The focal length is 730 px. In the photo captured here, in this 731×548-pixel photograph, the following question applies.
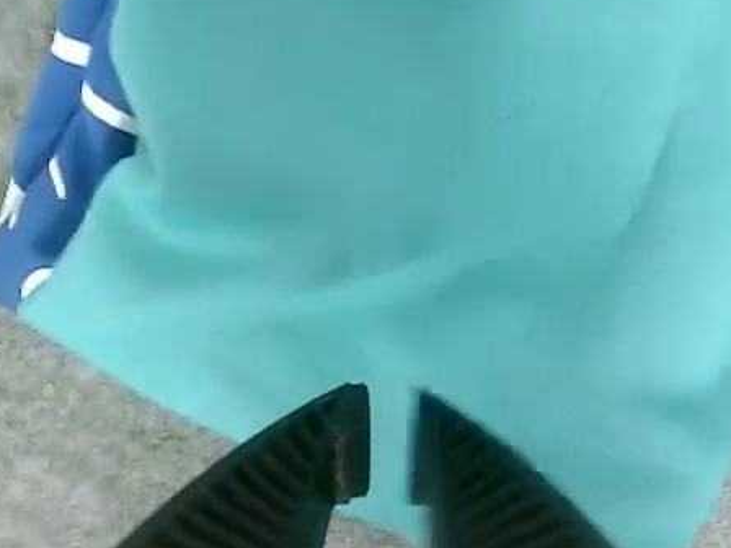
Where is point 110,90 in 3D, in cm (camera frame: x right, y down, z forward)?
(-5.3, -3.8, 16.0)

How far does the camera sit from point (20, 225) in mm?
181

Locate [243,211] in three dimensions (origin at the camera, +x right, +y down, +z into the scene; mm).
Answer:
(-23, -12, 145)

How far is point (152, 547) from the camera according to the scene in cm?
9.1

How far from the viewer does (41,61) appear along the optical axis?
0.573ft

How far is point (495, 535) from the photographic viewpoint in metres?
0.095

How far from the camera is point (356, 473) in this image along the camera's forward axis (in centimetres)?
12.2

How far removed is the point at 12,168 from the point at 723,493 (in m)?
0.202

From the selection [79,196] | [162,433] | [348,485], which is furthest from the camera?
[162,433]

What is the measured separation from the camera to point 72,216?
17.2cm

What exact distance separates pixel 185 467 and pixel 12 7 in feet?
0.409

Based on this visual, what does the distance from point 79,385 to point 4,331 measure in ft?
0.077

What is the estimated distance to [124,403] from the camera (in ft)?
0.680

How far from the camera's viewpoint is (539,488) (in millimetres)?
103

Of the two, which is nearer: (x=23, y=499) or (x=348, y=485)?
(x=348, y=485)

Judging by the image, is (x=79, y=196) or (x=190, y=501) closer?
(x=190, y=501)

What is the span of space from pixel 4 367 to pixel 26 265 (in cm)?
4.1
